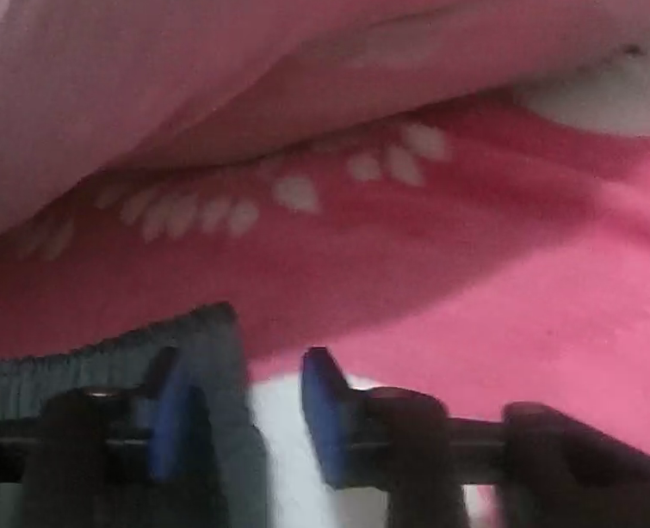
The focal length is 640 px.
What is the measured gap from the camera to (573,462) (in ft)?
0.27

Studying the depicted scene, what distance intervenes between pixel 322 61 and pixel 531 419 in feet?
0.46

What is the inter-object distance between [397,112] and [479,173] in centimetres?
3.9

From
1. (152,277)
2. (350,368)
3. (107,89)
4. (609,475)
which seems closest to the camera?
(609,475)

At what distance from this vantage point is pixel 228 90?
179mm

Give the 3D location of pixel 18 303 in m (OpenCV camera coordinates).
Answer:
(-0.109, 0.016, 0.213)

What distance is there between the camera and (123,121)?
0.16 metres

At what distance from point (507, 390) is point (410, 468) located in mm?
99

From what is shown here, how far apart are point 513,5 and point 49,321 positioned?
0.20m

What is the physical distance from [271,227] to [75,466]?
6.13 inches

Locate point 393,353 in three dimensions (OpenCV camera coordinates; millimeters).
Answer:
(20, 26, 184)

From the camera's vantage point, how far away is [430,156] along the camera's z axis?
236 millimetres

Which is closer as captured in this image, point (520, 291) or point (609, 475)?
point (609, 475)

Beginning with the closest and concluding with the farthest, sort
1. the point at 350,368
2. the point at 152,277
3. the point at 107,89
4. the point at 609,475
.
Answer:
the point at 609,475
the point at 107,89
the point at 350,368
the point at 152,277

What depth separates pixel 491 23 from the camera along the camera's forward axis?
21.1 cm

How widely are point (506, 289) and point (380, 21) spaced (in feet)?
0.30

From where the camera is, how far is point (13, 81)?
13.0 centimetres

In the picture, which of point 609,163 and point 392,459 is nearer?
point 392,459

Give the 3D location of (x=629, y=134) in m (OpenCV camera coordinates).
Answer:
(0.125, -0.050, 0.237)

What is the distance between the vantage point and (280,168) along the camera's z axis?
0.24m

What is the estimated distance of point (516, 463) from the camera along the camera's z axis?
83 millimetres

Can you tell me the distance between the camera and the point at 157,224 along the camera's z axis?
0.760 ft

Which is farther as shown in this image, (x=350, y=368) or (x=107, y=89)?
(x=350, y=368)
